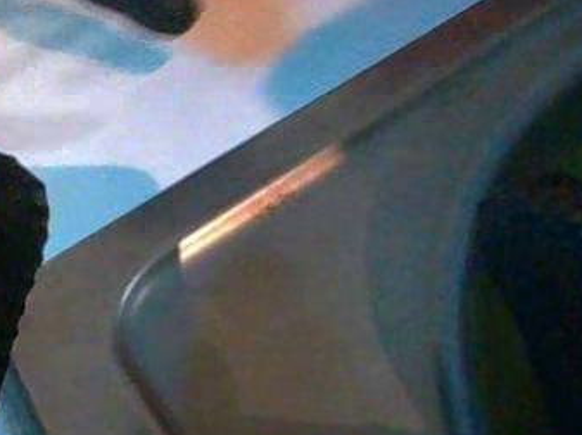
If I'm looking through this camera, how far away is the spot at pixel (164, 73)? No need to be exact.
20cm.

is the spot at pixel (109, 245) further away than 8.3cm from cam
Yes.

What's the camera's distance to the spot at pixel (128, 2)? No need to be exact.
17cm.

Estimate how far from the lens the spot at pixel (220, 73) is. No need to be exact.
20cm.

